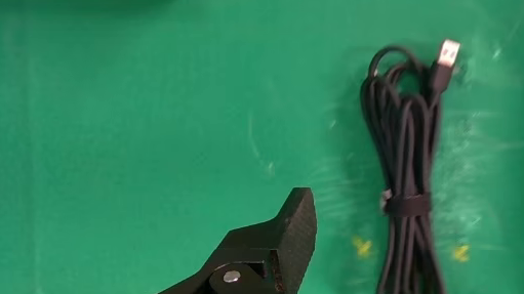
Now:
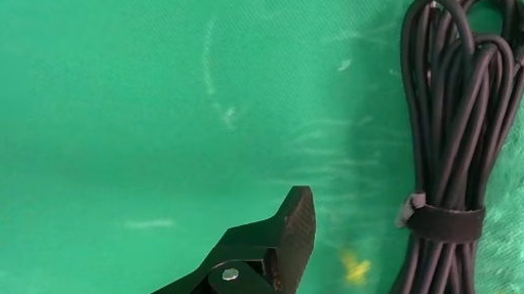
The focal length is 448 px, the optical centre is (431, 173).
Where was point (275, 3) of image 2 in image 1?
[285, 96]
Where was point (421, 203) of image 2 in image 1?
[389, 195]
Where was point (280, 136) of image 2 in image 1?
[302, 173]
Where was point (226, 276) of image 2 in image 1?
on the gripper
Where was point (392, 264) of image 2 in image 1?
[384, 239]
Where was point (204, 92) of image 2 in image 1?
[252, 155]
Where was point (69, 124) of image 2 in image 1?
[177, 189]
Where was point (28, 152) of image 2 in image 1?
[155, 211]
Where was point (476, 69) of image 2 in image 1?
[403, 114]
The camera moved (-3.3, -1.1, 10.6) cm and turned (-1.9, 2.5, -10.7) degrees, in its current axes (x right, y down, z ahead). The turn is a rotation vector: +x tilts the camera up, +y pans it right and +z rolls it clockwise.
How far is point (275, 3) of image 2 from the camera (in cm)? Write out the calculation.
In image 1: (285, 96)
Lens distortion: small
With the camera's turn undone = (285, 96) rotated by (1.9, -2.5, 10.7) degrees = (281, 51)
Shift in y = 51 - 3 = 48 px
Pixels from centre = 51 - 173 = -122 px
Depth = (focal length * move down - pixels from centre * move ahead) / shift = (448 * (-1.1) - (-122) * 10.6) / 48 = (-492.8 - (-1293.2)) / 48 = 800.4 / 48 = 16.7 cm
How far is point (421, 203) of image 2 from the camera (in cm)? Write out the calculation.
In image 1: (389, 195)
Lens distortion: small
With the camera's turn undone = (389, 195) rotated by (1.9, -2.5, 10.7) degrees = (367, 170)
Shift in x = 367 - 421 = -54 px
Pixels from centre = 367 - 431 = -64 px
Depth = (focal length * move right - pixels from centre * move ahead) / shift = (448 * (-3.3) - (-64) * 10.6) / (-54) = (-1478.4 - (-678.4)) / (-54) = -800 / (-54) = 14.8 cm
